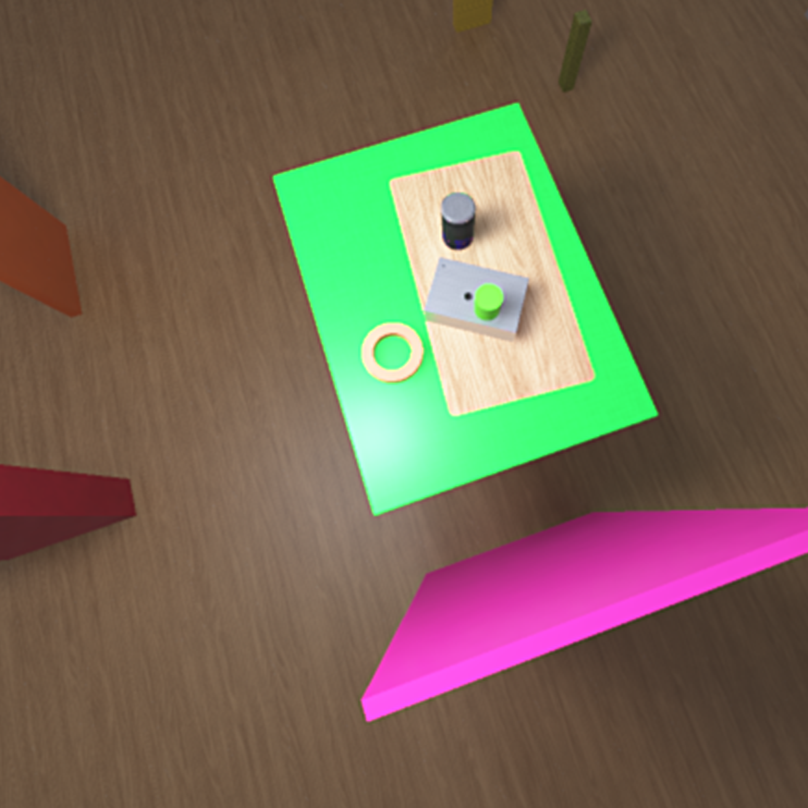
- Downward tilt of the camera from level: 78°
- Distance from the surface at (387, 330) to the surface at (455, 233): 23 centimeters
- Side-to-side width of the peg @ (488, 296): 5 centimeters
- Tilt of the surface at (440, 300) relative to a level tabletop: 0°
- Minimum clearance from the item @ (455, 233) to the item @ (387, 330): 19 centimeters
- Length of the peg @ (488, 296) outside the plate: 6 centimeters
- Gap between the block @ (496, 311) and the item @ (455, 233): 5 centimeters
